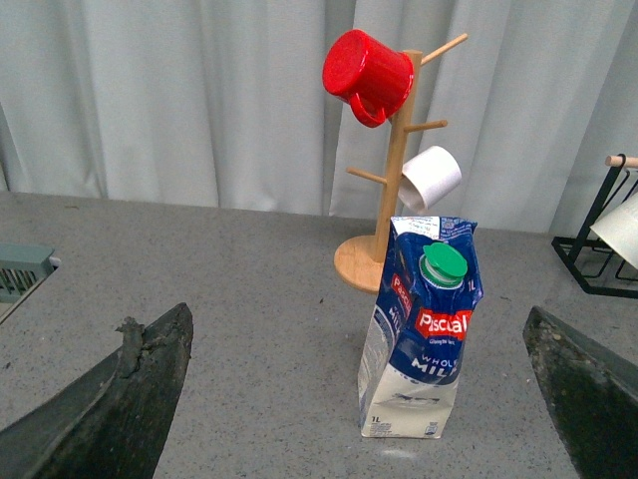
> Depth of point x=192, y=70 from the viewer? Measure in m. Roughly is fine. Reply in plain English.
The photo places point x=192, y=70 at a depth of 0.59 meters.
> distance from camera to point x=556, y=159? Measure in m. Roughly is fine. Reply in plain English.
Point x=556, y=159 has a depth from the camera of 0.64 meters.
> Now find how far point x=192, y=70 is from point x=239, y=325. Measure in m. Roughly is fine. Reply in plain English.
Point x=239, y=325 and point x=192, y=70 are 0.39 meters apart.
> Is point x=515, y=302 less than 1 meter away from where the picture was taken? Answer yes or no.
Yes
